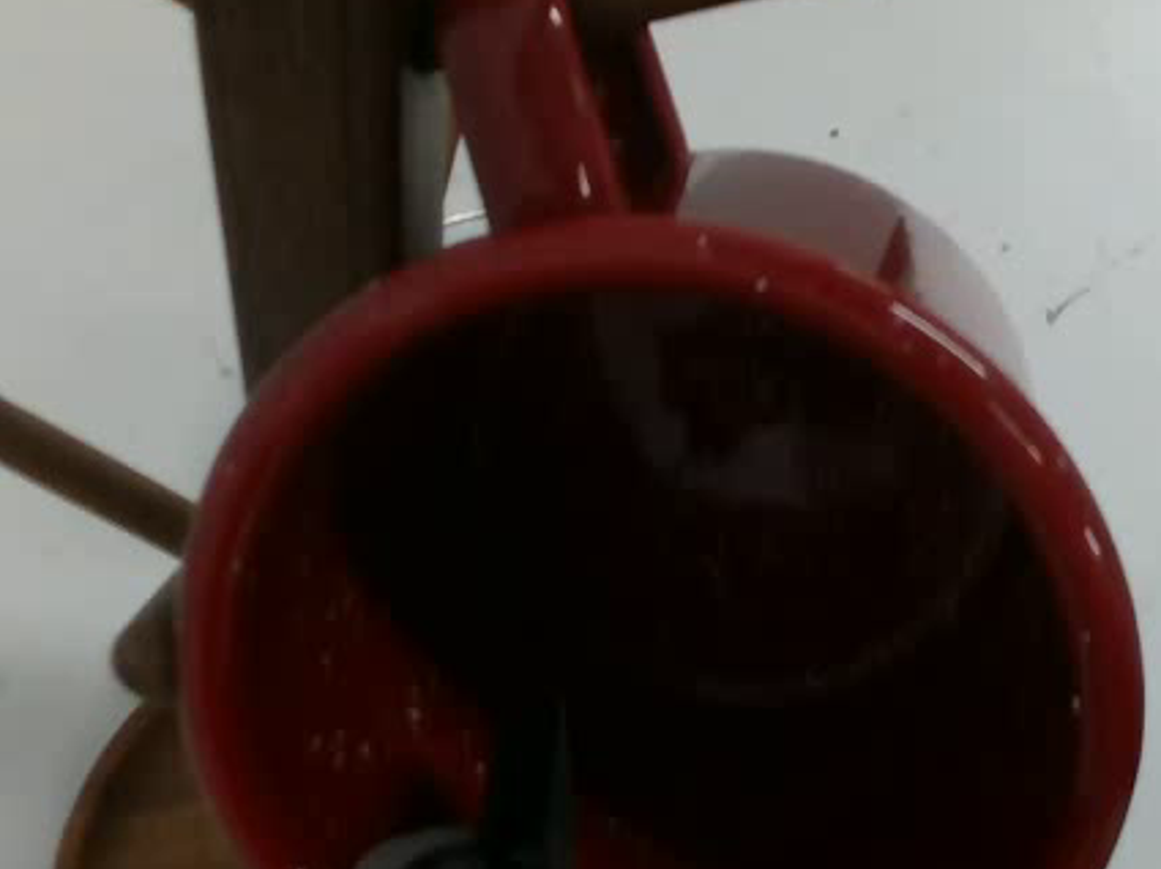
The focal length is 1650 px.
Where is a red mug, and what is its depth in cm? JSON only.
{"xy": [687, 452], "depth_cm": 25.1}
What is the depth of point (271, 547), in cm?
17.8
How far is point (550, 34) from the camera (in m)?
0.171
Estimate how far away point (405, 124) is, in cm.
18.4
